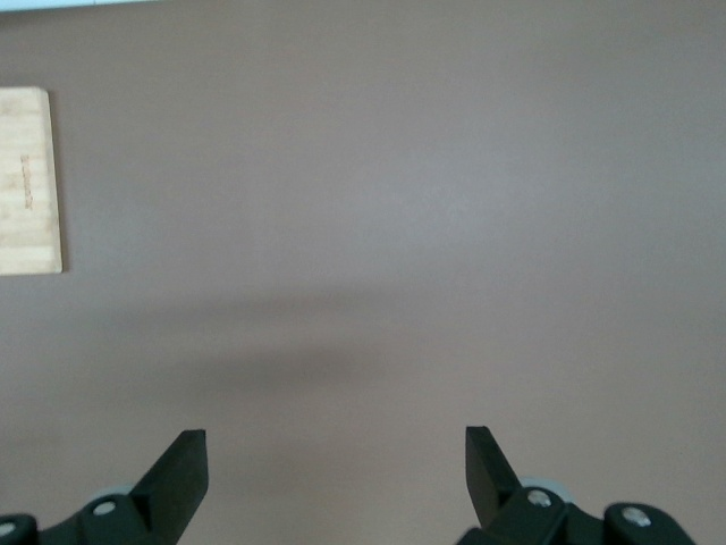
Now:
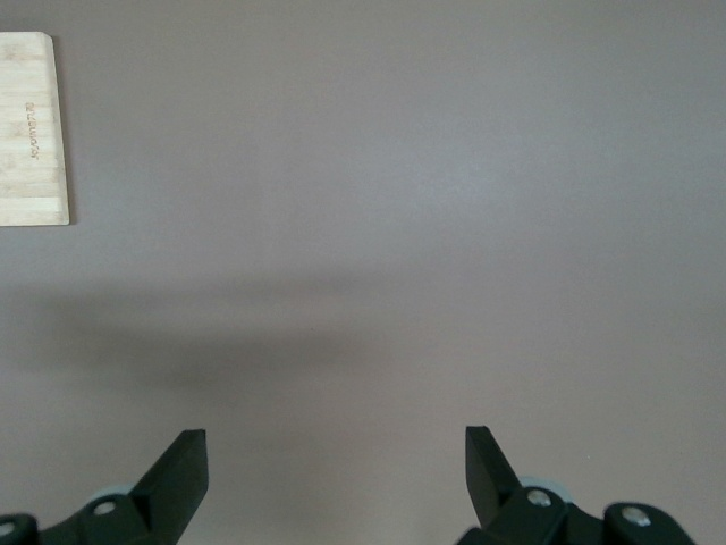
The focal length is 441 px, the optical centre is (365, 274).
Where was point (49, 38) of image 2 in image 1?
[45, 92]
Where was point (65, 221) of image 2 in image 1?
[57, 269]
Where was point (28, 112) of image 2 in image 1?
[23, 164]
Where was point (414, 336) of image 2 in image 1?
[407, 378]
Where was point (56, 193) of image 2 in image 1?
[49, 242]
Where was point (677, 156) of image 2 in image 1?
[662, 194]
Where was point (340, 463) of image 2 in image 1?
[336, 509]
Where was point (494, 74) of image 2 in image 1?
[478, 118]
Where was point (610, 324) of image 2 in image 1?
[604, 361]
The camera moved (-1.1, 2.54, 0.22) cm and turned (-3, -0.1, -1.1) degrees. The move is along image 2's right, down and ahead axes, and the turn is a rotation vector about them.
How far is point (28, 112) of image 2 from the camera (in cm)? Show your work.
Match in image 1: (23, 164)
Lens distortion: small
Without the rotation = (23, 164) rotated by (3, 0.1, 1.1) degrees = (22, 133)
Disparity in y = 133 - 112 = 21 px
Pixels from centre = 133 - 274 = -141 px
Depth = (focal length * move down - pixels from centre * move ahead) / disparity = (441 * 2.54 - (-141) * 0.22) / 21 = (1120.14 - (-31.02)) / 21 = 1151.16 / 21 = 54.8 cm
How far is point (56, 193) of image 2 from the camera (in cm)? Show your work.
Match in image 1: (49, 242)
Lens distortion: small
Without the rotation = (49, 242) rotated by (3, 0.1, 1.1) degrees = (49, 213)
Disparity in y = 213 - 193 = 20 px
Pixels from centre = 213 - 274 = -61 px
Depth = (focal length * move down - pixels from centre * move ahead) / disparity = (441 * 2.54 - (-61) * 0.22) / 20 = (1120.14 - (-13.42)) / 20 = 1133.56 / 20 = 56.7 cm
